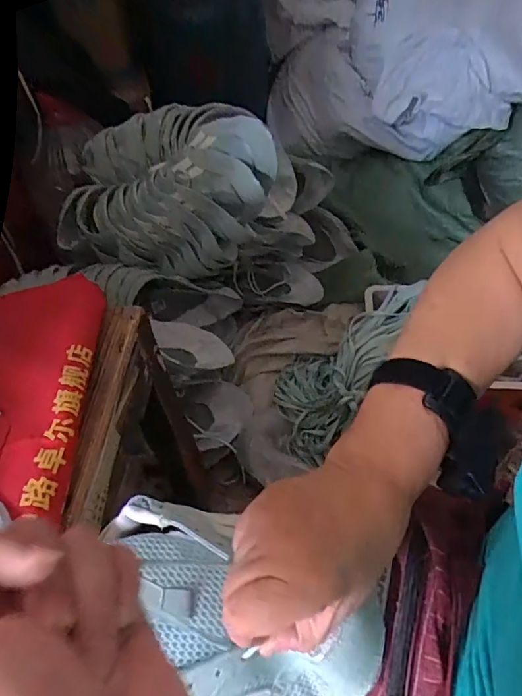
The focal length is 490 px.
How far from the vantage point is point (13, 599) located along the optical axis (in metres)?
0.169

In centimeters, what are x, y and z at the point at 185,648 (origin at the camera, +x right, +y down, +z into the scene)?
(-4.4, 17.5, 28.3)

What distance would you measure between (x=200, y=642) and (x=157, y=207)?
66.7cm

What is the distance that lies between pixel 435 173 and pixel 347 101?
0.273m

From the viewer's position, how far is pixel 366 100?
1141 millimetres

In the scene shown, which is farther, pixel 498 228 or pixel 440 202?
pixel 440 202

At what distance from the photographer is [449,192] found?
1.188 m

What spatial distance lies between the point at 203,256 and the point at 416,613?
62.6 cm

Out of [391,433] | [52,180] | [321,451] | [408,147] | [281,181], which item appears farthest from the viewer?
[408,147]

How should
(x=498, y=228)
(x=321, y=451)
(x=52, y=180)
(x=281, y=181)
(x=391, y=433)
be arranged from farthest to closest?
1. (x=52, y=180)
2. (x=281, y=181)
3. (x=321, y=451)
4. (x=498, y=228)
5. (x=391, y=433)

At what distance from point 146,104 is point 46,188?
1.027ft

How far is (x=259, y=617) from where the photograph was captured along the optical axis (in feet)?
0.823

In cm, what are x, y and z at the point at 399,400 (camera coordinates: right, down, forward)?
(9.0, 3.4, 31.7)

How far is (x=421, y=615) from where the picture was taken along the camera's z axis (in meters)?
0.307

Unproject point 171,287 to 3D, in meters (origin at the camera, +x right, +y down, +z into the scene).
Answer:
(-0.158, -0.106, 0.853)

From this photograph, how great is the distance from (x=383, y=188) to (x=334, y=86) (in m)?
0.271

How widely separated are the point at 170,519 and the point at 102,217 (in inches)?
27.30

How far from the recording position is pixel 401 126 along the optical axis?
1096 millimetres

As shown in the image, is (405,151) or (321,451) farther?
(405,151)

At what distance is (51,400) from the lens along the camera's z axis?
39.0 cm

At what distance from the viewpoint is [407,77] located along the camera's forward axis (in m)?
1.019

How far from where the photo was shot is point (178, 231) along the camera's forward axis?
0.801 meters

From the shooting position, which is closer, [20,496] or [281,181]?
[20,496]
